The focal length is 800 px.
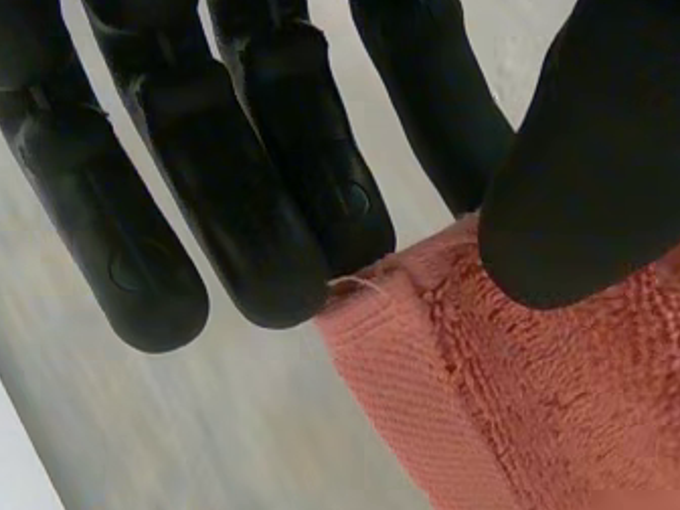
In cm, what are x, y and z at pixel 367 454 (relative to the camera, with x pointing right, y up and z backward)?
(2.0, -14.5, -56.4)

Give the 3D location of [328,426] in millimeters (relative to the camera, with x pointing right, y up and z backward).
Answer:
(-8, -125, -573)

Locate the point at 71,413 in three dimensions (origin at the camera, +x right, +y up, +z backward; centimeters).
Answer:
(-20.5, -12.2, -60.4)

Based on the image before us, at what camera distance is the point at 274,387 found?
587 mm

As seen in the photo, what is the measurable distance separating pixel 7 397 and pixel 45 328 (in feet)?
0.197

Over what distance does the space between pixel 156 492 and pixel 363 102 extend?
338mm

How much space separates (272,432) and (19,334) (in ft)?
0.711

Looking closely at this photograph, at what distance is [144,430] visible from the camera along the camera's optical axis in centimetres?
59.4

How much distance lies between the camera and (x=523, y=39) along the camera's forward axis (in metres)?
0.625

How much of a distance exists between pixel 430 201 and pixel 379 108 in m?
0.086

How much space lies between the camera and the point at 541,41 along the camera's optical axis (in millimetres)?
623

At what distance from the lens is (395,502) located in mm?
552

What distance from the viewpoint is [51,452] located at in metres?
0.598

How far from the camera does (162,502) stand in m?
0.579

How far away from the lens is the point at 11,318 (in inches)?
24.80

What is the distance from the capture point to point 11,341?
2.046 feet
